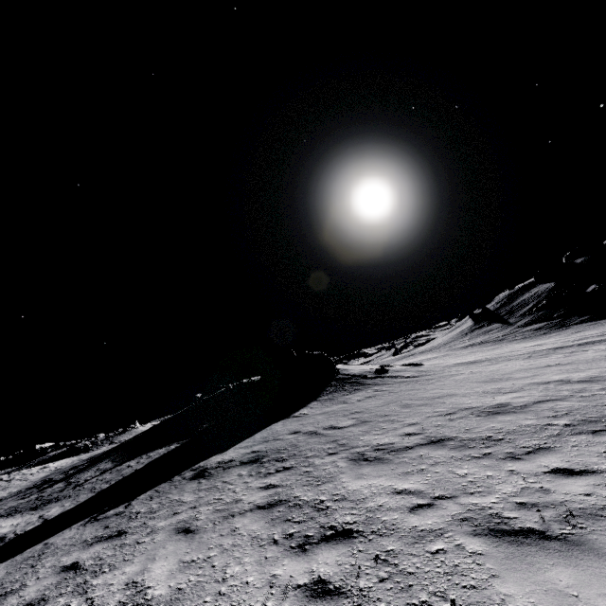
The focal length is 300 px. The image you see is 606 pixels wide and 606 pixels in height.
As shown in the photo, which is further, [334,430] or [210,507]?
[334,430]

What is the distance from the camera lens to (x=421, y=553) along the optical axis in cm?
361

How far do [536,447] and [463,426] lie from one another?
2.37 meters

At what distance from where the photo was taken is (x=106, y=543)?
6695mm

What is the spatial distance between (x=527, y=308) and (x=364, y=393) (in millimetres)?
47056

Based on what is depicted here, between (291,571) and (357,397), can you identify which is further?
(357,397)

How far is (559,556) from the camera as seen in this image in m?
3.08

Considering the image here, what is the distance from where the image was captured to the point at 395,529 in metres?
4.21

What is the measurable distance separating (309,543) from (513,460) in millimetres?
3926

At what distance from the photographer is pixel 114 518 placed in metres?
8.45

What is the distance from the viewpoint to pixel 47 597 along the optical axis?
5035mm

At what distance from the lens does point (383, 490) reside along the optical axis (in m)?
5.53

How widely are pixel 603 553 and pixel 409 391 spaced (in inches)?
507

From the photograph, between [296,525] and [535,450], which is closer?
[296,525]

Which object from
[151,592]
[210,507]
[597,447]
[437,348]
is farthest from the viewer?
[437,348]

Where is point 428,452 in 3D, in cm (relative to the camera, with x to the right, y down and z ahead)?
(280, 333, 677)

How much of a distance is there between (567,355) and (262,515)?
1941cm

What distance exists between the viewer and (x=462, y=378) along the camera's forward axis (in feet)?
53.0

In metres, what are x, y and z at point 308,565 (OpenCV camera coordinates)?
(0.07, 3.43, 3.95)

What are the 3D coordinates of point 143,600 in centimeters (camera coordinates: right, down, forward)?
(-218, 406, 413)

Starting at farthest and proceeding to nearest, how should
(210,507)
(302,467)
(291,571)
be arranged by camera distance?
(302,467), (210,507), (291,571)

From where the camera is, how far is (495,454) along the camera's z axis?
19.5ft

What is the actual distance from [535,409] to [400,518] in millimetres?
5998
